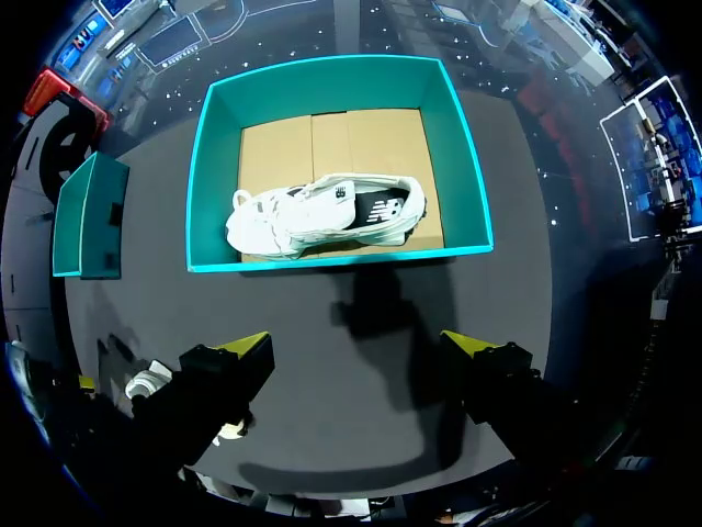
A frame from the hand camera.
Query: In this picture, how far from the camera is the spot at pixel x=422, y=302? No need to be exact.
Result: 37 centimeters
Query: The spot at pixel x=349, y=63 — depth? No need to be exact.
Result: 26 centimeters
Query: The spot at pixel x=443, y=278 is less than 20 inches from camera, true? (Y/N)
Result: Y
